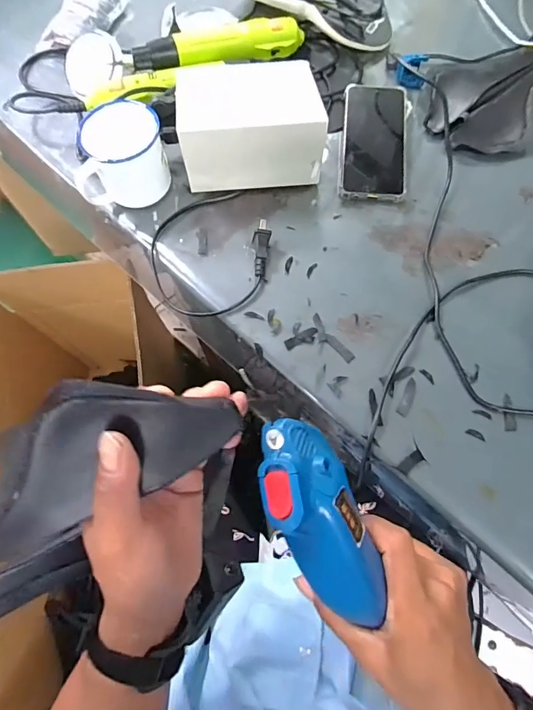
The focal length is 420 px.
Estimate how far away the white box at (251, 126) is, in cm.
49.1
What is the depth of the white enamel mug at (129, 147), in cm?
48.2
